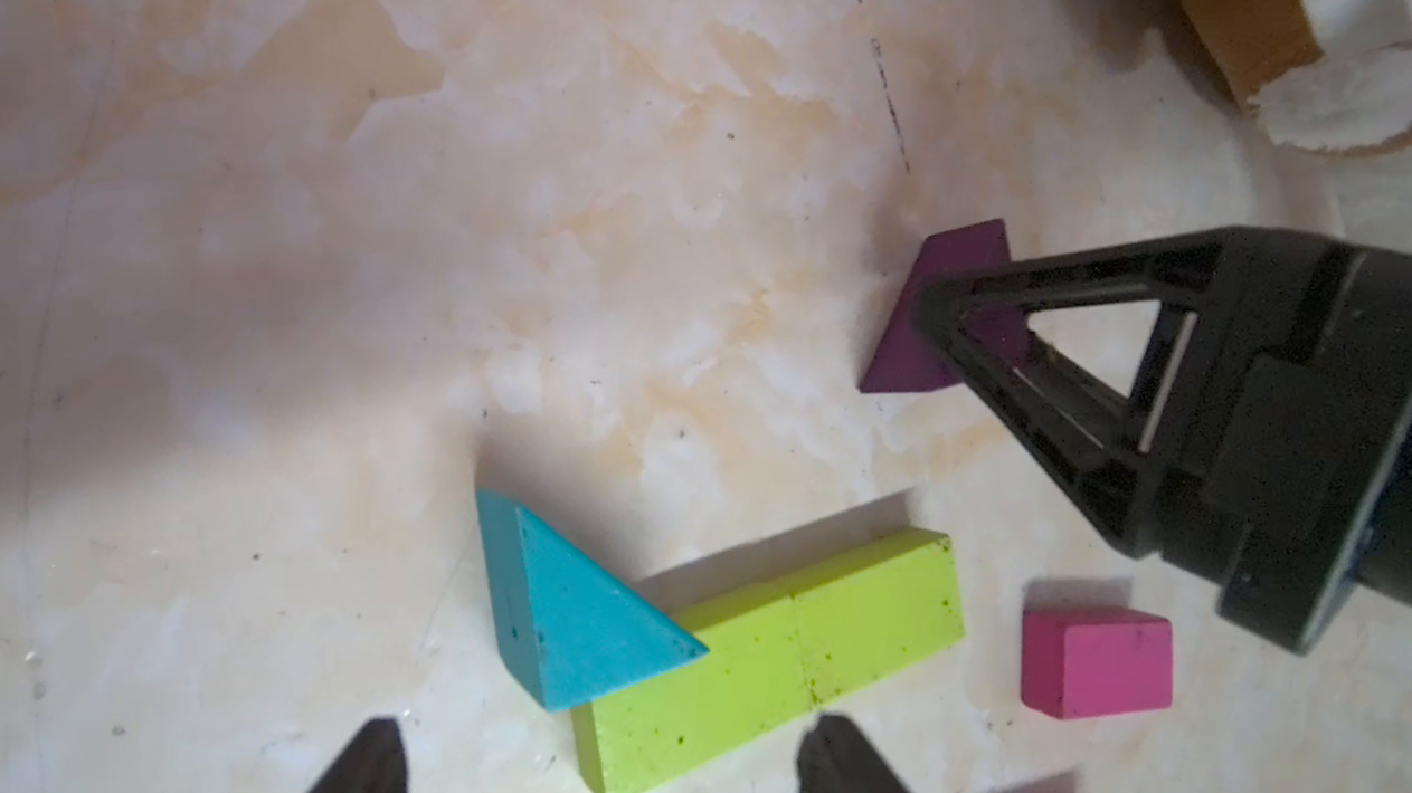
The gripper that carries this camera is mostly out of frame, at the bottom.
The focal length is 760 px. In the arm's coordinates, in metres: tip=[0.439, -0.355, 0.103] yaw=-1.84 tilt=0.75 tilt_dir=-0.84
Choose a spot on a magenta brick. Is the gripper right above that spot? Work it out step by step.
Magenta brick: at (1093, 652)
Going straight down, the gripper lands at: (433, 624)
Gap right in the image ≈ 0.214 m
Gap up in the image ≈ -0.027 m
Image right, in the arm's axes = (cos(yaw), sin(yaw)) = (cos(-1.84), sin(-1.84)) = (-0.266, -0.964)
Image up, in the arm's axes = (-sin(yaw), cos(yaw)) = (0.964, -0.266)
Move = gap right × image right + gap up × image up = 0.214 × (-0.266, -0.964) + (-0.027) × (0.964, -0.266) = (-0.083, -0.199) m
Goal = tip + move = (0.439, -0.355) + (-0.083, -0.199) = (0.356, -0.554) m
Distance to move = √((-0.083)² + (-0.199)²) = 0.216 m
Lined up (within 0.02 m)? 0.216 ≥ 0.02, so no
